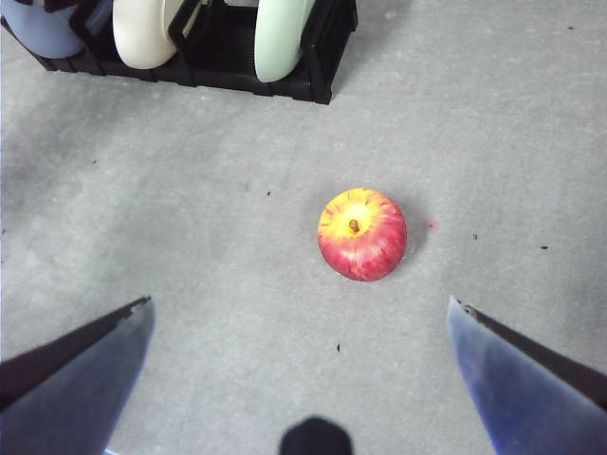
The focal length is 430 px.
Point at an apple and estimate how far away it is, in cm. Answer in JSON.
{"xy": [361, 225], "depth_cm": 32.8}
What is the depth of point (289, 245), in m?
0.397
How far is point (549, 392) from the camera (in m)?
0.090
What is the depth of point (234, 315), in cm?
38.0
